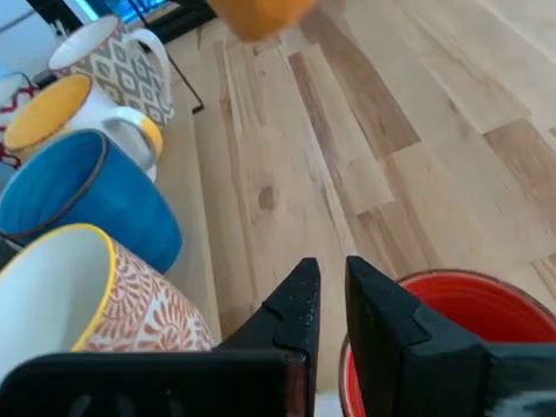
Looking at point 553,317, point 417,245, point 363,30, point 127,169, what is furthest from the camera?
point 363,30

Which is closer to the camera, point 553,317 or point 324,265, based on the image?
point 553,317

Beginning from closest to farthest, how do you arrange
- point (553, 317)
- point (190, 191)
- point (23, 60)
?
point (553, 317) < point (190, 191) < point (23, 60)

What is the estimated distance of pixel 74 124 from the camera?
11.26 inches

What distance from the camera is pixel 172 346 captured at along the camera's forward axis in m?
0.199

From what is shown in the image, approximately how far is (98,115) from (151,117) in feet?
0.370

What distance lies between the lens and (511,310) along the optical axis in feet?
0.481

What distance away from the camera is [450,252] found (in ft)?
0.873

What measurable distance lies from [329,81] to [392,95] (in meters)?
0.086

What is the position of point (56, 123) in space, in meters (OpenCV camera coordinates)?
(-0.182, -0.070, 0.317)

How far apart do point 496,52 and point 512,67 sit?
0.028 m

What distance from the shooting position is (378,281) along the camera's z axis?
0.280 feet

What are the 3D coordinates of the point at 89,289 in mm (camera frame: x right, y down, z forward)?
(-106, 46, 217)

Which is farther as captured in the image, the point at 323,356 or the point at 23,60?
the point at 23,60

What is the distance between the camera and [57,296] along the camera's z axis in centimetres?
21.5

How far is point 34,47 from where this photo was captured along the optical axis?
9.971 ft

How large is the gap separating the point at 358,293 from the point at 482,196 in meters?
0.241

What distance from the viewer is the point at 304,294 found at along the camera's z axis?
0.258 ft

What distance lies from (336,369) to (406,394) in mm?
211

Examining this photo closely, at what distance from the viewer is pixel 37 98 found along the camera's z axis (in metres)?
0.333

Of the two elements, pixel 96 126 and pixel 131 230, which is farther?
pixel 96 126

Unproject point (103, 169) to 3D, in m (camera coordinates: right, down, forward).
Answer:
(-0.104, -0.024, 0.230)
